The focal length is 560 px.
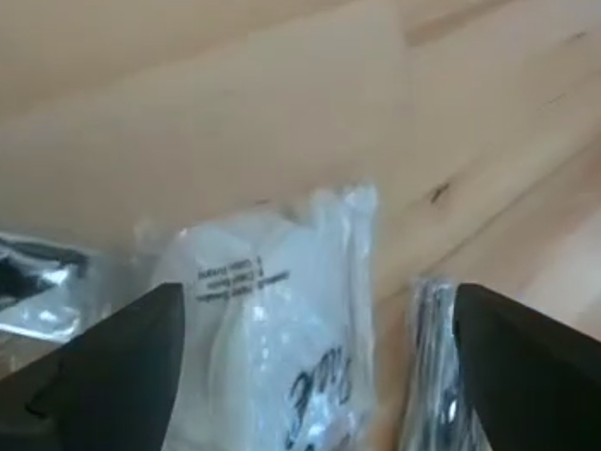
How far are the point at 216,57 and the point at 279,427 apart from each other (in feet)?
0.304

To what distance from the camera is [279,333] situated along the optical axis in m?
0.128

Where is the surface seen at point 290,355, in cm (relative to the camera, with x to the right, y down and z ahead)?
(-0.3, 3.0, 13.0)

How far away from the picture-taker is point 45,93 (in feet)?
0.386

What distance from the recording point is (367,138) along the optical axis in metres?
0.178

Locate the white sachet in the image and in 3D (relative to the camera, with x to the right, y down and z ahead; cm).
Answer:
(276, 342), at (-0.6, 2.6, 12.7)

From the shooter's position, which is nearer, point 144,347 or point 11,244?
point 144,347

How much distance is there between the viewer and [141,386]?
7.8cm

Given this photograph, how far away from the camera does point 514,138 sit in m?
0.229

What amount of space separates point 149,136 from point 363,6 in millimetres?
83

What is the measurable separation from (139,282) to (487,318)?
0.080 meters

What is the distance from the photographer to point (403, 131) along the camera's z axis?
188 millimetres

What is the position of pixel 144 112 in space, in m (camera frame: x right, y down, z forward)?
(-0.038, -0.027, 0.132)

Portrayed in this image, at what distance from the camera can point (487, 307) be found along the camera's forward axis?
0.095 metres

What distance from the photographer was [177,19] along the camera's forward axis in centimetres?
13.4

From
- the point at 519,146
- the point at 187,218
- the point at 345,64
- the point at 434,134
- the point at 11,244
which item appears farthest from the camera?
the point at 519,146

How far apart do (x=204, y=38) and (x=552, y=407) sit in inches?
4.42
